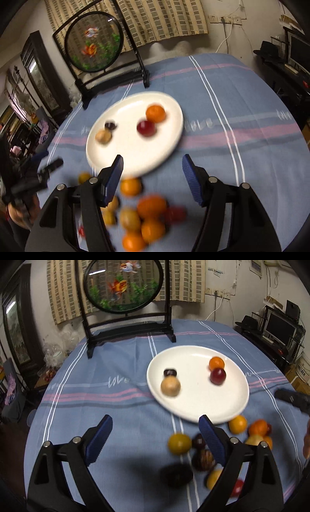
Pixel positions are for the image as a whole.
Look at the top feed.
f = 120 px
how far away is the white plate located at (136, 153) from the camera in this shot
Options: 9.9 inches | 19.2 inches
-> 9.9 inches
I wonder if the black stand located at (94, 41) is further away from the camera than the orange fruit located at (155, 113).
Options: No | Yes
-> Yes
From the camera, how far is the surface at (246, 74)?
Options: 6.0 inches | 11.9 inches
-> 11.9 inches
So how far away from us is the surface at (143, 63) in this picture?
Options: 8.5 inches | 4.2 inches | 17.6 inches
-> 17.6 inches
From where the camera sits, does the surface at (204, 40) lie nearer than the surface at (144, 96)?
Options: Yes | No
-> No
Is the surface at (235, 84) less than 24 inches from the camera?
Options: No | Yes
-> Yes
